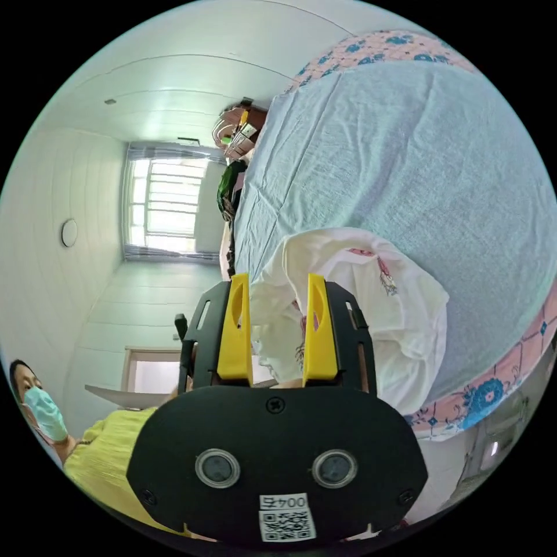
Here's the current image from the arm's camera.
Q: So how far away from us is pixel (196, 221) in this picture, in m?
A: 3.299
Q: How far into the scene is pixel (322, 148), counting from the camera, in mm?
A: 285
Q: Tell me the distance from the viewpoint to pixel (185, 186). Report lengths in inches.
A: 110.4
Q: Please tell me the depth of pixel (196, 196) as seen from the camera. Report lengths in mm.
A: 3009
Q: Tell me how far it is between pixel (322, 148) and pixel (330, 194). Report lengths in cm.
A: 13.2
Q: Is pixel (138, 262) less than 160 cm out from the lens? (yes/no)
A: No.
